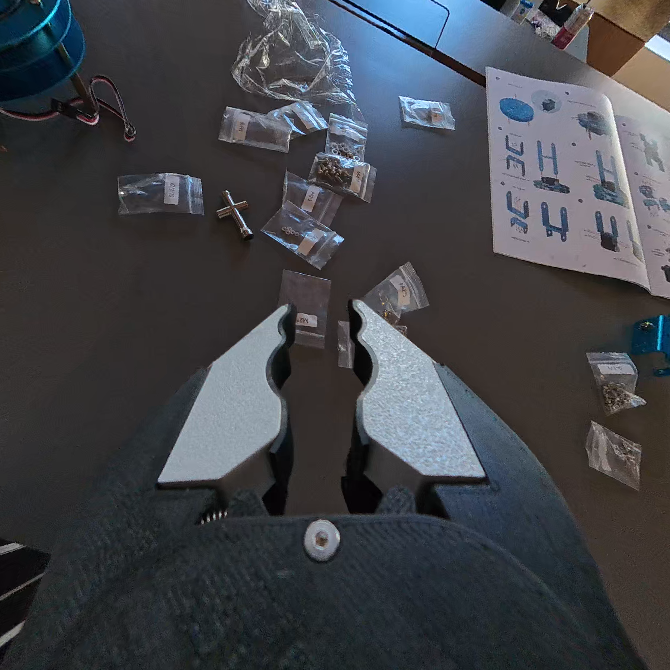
**I'd like to know which is nearer the camera: point [501, 308] or point [408, 430].**
point [408, 430]

**Depth of point [210, 45] from the viewer, in millimetres? Leave out the unit.**
293

**Which object, point [505, 139] or point [657, 537], has more distance to the camera?**
point [505, 139]

**What's the z-distance of point [626, 456] from the camera, in millimetres? Leave out the unit.**
281

